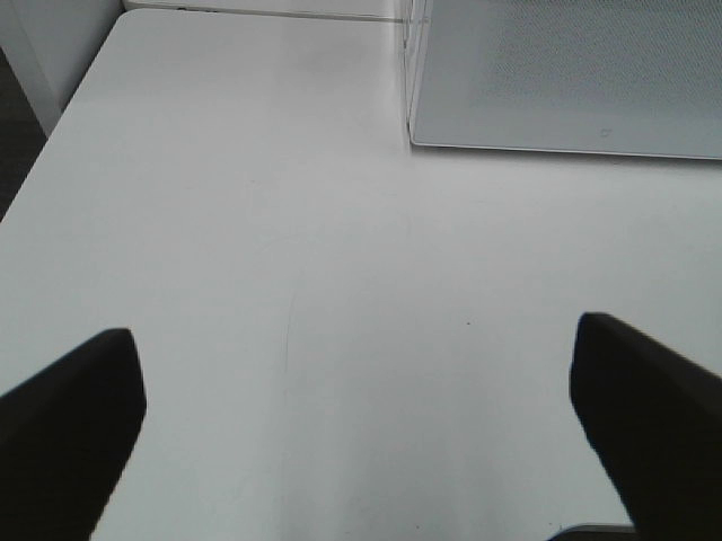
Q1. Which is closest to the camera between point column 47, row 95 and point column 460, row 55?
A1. point column 460, row 55

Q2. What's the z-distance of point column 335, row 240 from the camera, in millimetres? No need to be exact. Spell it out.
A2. four hundred sixty-four millimetres

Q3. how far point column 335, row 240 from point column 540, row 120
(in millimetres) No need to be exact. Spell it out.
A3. two hundred sixteen millimetres

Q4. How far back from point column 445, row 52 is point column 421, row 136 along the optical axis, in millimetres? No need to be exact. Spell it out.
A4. seventy millimetres

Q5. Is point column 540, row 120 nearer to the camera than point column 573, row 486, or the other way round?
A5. point column 573, row 486

